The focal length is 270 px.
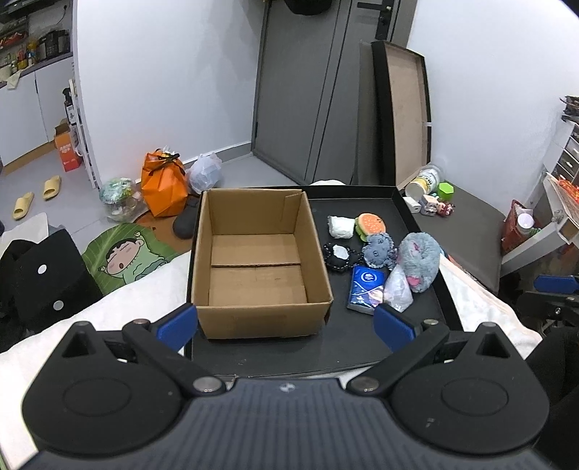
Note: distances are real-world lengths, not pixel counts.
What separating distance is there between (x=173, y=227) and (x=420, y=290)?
37.46 inches

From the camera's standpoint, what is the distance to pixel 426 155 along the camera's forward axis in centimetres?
83.1

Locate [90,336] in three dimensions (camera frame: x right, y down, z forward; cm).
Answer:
(-6.8, 3.3, 7.1)

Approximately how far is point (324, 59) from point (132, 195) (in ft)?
3.325

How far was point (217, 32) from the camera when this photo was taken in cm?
94.4

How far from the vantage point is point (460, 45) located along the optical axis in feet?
1.814

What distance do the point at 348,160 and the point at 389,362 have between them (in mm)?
1165

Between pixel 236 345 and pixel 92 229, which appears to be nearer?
pixel 236 345

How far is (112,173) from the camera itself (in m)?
1.027

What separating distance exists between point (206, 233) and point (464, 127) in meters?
0.865

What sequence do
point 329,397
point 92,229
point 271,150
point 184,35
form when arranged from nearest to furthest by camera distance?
point 329,397 < point 184,35 < point 92,229 < point 271,150

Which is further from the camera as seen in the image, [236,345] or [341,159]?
[341,159]

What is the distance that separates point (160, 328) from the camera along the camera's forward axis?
94 mm

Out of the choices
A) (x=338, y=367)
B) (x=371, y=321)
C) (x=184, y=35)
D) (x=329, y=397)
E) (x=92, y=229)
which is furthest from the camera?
(x=92, y=229)

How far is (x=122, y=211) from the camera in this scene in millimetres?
1004

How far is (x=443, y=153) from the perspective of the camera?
0.806 metres

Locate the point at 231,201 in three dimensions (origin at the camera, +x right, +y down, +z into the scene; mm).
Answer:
(-84, -61, 401)

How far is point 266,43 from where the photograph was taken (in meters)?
1.117

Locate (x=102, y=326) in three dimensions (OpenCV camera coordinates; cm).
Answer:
(-26.2, 12.1, 30.3)

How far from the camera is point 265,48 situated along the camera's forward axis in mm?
1136

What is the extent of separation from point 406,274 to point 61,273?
2.862 ft

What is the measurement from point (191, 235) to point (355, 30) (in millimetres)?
1064

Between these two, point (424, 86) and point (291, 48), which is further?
point (291, 48)
